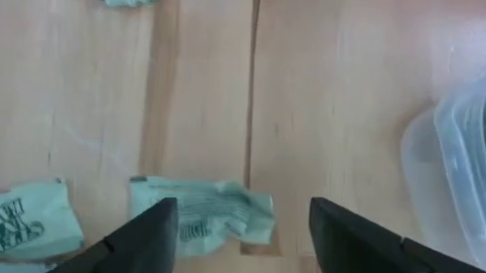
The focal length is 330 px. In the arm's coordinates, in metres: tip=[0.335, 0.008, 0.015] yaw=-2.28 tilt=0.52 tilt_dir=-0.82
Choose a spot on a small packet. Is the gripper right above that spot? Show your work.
Small packet: pixel (223, 211)
Going straight down, the gripper lands at: (242, 215)
Offset right in the image ~ -0.007 m
Offset up in the image ~ 0.002 m
Image right, in the arm's axes = (cos(yaw), sin(yaw)) = (cos(-2.28), sin(-2.28)) = (-0.651, -0.759)
Image up, in the arm's axes = (-sin(yaw), cos(yaw)) = (0.759, -0.651)
Move = offset right * image right + offset up * image up = -0.007 * (-0.651, -0.759) + 0.002 * (0.759, -0.651) = (0.006, 0.004) m
Goal = tip + move = (0.335, 0.008) + (0.006, 0.004) = (0.341, 0.012) m
Distance to move = sqrt(0.006**2 + 0.004**2) = 0.007 m
Lined up (within 0.02 m)? 0.007 < 0.02, so yes
